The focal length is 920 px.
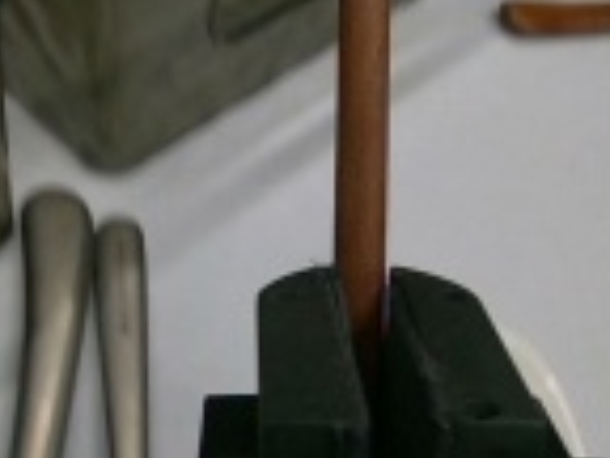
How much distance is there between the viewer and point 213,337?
0.758ft

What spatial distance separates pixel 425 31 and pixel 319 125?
6.5 cm

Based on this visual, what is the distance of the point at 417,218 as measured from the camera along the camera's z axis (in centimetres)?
27.0

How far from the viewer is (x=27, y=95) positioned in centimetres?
25.9

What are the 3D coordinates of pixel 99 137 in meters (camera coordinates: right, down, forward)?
(-0.055, -0.024, 0.245)

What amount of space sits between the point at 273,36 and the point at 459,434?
21.0 centimetres

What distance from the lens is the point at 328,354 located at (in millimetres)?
85

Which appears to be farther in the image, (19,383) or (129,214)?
(129,214)

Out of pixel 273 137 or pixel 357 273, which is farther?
pixel 273 137

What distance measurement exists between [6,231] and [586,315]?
6.26 inches

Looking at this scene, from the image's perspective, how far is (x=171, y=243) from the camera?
24.7 cm

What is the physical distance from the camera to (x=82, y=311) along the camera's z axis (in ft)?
0.736

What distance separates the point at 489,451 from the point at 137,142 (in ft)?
0.627

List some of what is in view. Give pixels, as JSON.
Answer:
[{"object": "chopstick", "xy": [362, 36]}]

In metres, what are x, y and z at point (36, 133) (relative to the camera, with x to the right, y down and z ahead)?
(-0.076, -0.027, 0.260)

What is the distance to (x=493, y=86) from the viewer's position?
314 mm

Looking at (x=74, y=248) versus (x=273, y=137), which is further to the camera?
(x=273, y=137)

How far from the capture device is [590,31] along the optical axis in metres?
0.341
